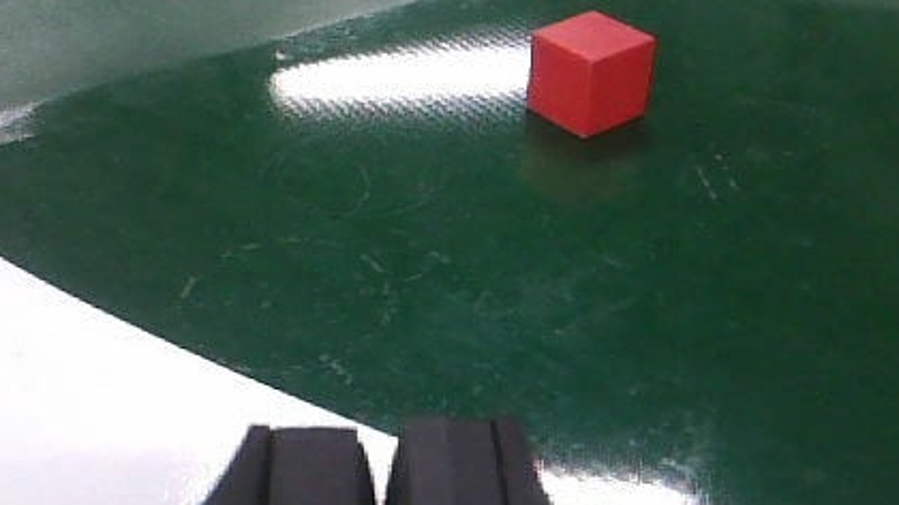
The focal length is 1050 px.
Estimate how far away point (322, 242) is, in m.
0.37
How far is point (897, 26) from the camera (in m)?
0.51
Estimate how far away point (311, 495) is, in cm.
9.6
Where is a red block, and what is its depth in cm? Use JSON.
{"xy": [591, 63], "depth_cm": 40.5}
